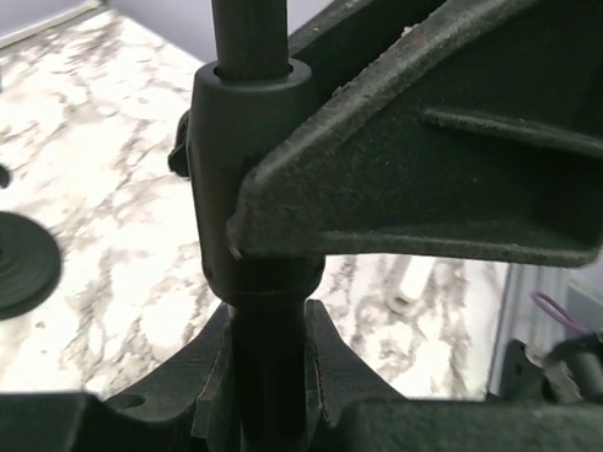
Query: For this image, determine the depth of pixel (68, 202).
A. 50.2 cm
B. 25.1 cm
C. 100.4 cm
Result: A
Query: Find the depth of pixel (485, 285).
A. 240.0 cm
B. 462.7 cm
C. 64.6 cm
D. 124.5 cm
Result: C
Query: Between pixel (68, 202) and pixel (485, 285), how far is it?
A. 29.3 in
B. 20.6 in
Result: B
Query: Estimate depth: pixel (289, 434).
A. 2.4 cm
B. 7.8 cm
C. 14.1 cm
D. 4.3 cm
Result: D
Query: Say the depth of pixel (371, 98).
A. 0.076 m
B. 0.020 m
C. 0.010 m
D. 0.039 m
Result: A
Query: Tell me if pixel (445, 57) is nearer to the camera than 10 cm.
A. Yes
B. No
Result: A
